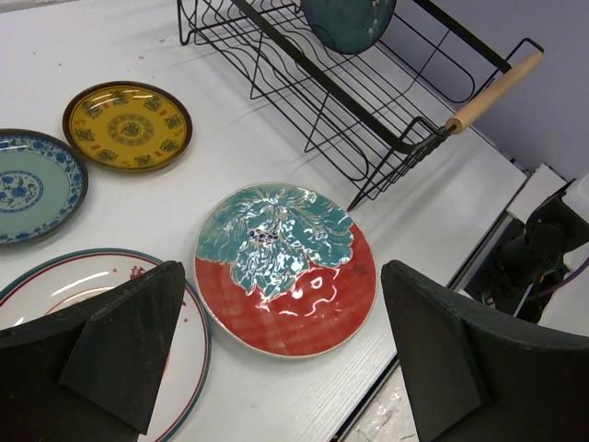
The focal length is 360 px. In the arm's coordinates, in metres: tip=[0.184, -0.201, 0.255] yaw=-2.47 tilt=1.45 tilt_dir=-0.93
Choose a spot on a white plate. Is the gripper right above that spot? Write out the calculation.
White plate: pixel (70, 278)
Where the gripper would land: (221, 371)
Gap right in the picture ≈ -0.155 m
Gap up in the picture ≈ 0.076 m
Picture right, in the arm's axes = (cos(yaw), sin(yaw)) = (cos(-2.47), sin(-2.47)) = (-0.783, -0.622)
Picture up, in the arm's axes = (-sin(yaw), cos(yaw)) = (0.622, -0.783)
Move = gap right × picture right + gap up × picture up = -0.155 × (-0.783, -0.622) + 0.076 × (0.622, -0.783) = (0.169, 0.037) m
Target = tip + move = (0.184, -0.201) + (0.169, 0.037) = (0.353, -0.164) m
Distance to move = √(0.169² + 0.037²) = 0.173 m
Lined up (within 0.02 m)? 0.173 ≥ 0.02, so no
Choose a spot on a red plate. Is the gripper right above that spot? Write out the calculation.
Red plate: pixel (285, 269)
Where the gripper would land: (221, 371)
Gap right in the picture ≈ 0.062 m
Gap up in the picture ≈ 0.115 m
Picture right, in the arm's axes = (cos(yaw), sin(yaw)) = (cos(-2.47), sin(-2.47)) = (-0.783, -0.622)
Picture up, in the arm's axes = (-sin(yaw), cos(yaw)) = (0.622, -0.783)
Move = gap right × picture right + gap up × picture up = 0.062 × (-0.783, -0.622) + 0.115 × (0.622, -0.783) = (0.023, -0.129) m
Target = tip + move = (0.184, -0.201) + (0.023, -0.129) = (0.207, -0.330) m
Distance to move = √(0.023² + (-0.129)²) = 0.131 m
Lined up (within 0.02 m)? 0.131 ≥ 0.02, so no
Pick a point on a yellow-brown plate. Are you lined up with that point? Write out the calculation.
Yellow-brown plate: pixel (127, 126)
Where the gripper would land: (221, 371)
Gap right in the picture ≈ -0.152 m
Gap up in the picture ≈ 0.289 m
Picture right, in the arm's axes = (cos(yaw), sin(yaw)) = (cos(-2.47), sin(-2.47)) = (-0.783, -0.622)
Picture up, in the arm's axes = (-sin(yaw), cos(yaw)) = (0.622, -0.783)
Move = gap right × picture right + gap up × picture up = -0.152 × (-0.783, -0.622) + 0.289 × (0.622, -0.783) = (0.299, -0.132) m
Target = tip + move = (0.184, -0.201) + (0.299, -0.132) = (0.483, -0.333) m
Distance to move = √(0.299² + (-0.132)²) = 0.327 m
Lined up (within 0.02 m)? 0.327 ≥ 0.02, so no
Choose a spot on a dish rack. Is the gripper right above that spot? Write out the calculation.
Dish rack: pixel (348, 103)
Where the gripper would land: (221, 371)
Gap right in the picture ≈ 0.095 m
Gap up in the picture ≈ 0.256 m
Picture right, in the arm's axes = (cos(yaw), sin(yaw)) = (cos(-2.47), sin(-2.47)) = (-0.783, -0.622)
Picture up, in the arm's axes = (-sin(yaw), cos(yaw)) = (0.622, -0.783)
Move = gap right × picture right + gap up × picture up = 0.095 × (-0.783, -0.622) + 0.256 × (0.622, -0.783) = (0.085, -0.260) m
Target = tip + move = (0.184, -0.201) + (0.085, -0.260) = (0.269, -0.461) m
Distance to move = √(0.085² + (-0.260)²) = 0.274 m
Lined up (within 0.02 m)? 0.274 ≥ 0.02, so no
